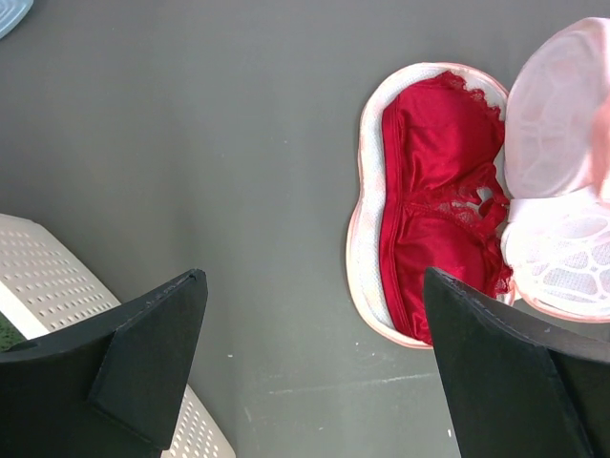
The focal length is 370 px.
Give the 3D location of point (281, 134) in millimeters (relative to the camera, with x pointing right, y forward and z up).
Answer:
(-25, 392, 100)

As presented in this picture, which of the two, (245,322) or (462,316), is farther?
(245,322)

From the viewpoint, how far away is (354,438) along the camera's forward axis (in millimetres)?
385

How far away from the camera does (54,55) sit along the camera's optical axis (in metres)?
0.36

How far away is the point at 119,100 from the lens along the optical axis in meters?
0.37

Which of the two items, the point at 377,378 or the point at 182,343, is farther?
the point at 377,378

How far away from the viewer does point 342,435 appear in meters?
0.38

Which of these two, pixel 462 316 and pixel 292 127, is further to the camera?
pixel 292 127

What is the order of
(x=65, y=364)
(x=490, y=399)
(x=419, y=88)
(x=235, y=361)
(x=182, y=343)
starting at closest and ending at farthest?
(x=65, y=364) < (x=490, y=399) < (x=182, y=343) < (x=235, y=361) < (x=419, y=88)

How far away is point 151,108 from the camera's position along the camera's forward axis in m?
0.38

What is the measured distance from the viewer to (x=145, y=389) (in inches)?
3.84

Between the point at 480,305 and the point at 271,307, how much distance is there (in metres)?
0.30

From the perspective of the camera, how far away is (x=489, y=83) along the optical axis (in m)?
0.42

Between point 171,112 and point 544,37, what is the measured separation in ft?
1.46

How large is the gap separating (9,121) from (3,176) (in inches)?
2.10

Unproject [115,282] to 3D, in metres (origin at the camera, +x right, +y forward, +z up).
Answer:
(-0.184, 0.362, -0.052)

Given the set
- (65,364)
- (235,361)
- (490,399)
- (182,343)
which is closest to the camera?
(65,364)

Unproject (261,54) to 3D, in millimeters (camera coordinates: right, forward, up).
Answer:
(-46, 393, 184)

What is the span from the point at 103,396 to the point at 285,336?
31.2 centimetres

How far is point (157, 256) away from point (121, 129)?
0.430 feet

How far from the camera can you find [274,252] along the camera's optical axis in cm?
38.4

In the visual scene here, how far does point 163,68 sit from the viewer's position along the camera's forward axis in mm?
379

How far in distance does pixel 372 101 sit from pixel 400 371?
0.960 ft
